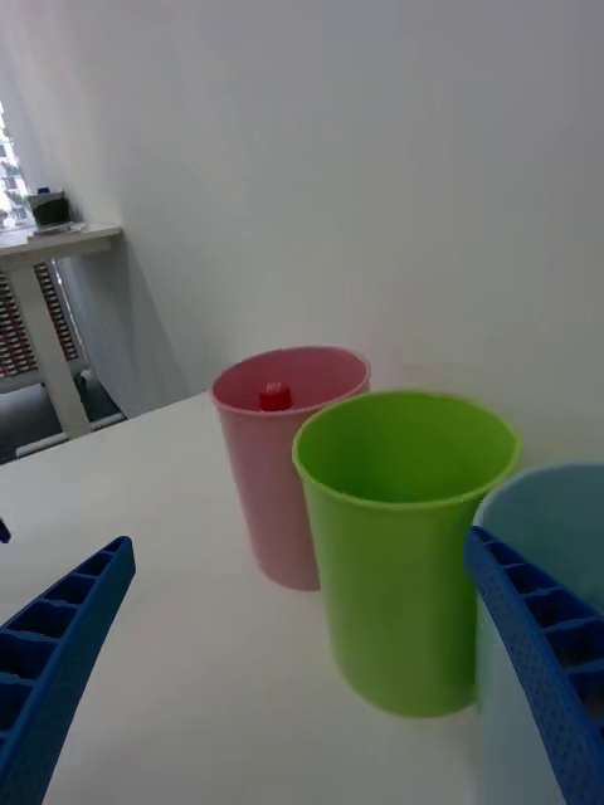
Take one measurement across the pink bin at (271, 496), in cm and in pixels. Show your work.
Physical span: about 22.7 cm
Edges: (251, 542), (300, 347)
Span in pixels = sqrt((300 - 251)^2 + (542 - 347)^2) = 201 px
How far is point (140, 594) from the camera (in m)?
0.56
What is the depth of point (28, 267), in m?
1.44
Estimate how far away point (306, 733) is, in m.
0.40
